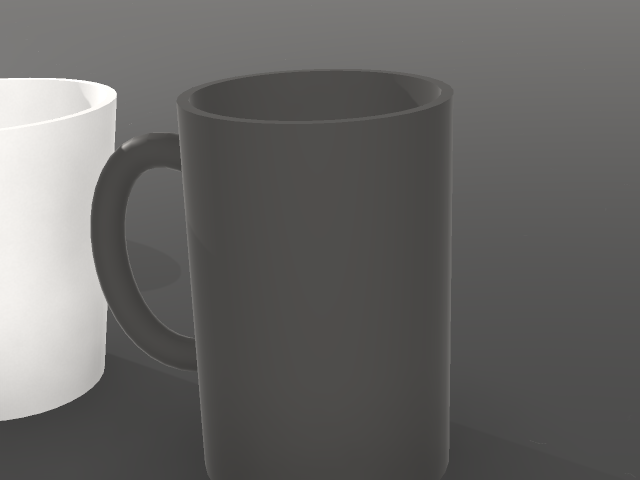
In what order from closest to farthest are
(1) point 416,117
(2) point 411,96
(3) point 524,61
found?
(1) point 416,117, (2) point 411,96, (3) point 524,61

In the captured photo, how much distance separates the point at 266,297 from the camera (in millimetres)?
240

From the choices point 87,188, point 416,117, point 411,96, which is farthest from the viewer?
point 87,188

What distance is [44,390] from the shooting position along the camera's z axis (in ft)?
1.034

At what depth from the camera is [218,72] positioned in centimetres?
88.8

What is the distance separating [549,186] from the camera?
53.1 cm

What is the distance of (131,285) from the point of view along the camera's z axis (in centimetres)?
29.8

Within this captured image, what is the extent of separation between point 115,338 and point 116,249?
0.276 feet

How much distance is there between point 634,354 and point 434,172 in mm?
139

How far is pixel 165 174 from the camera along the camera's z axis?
0.577 m

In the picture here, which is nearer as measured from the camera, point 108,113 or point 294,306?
point 294,306

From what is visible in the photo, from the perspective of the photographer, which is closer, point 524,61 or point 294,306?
point 294,306

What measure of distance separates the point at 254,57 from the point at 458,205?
49.6 cm

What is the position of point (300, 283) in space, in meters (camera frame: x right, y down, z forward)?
(-0.005, 0.010, 0.237)

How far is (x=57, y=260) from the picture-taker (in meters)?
0.301

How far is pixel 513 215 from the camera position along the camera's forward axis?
48.8 centimetres

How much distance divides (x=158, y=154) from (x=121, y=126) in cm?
43.7

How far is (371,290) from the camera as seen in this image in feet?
0.786

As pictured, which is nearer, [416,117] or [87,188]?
[416,117]

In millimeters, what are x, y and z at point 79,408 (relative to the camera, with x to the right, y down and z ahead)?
(-76, 53, 320)

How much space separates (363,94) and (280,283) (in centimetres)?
7.3

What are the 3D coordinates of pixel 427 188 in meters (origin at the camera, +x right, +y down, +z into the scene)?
(0.025, -0.012, 0.241)

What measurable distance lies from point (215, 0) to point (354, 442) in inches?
49.92
